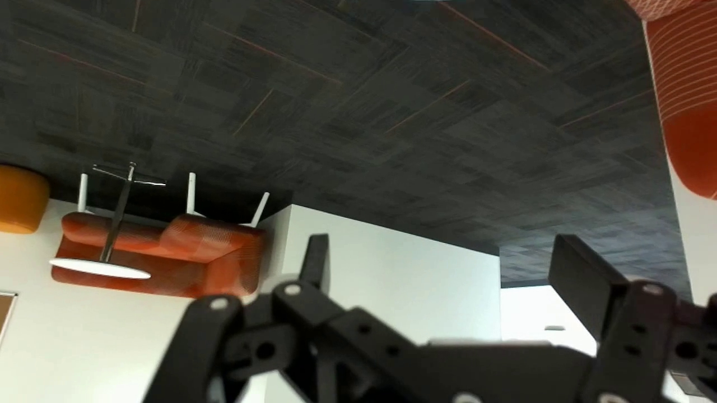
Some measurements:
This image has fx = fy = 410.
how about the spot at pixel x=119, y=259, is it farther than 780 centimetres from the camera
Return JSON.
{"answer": false}
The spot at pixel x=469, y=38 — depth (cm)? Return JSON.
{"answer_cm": 160.0}
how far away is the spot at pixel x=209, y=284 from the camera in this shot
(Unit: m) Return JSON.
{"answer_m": 4.184}
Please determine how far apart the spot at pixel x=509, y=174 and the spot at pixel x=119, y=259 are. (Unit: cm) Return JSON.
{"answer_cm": 366.6}
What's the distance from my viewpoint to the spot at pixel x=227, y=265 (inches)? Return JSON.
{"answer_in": 150.5}
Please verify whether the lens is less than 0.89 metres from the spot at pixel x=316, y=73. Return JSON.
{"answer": false}
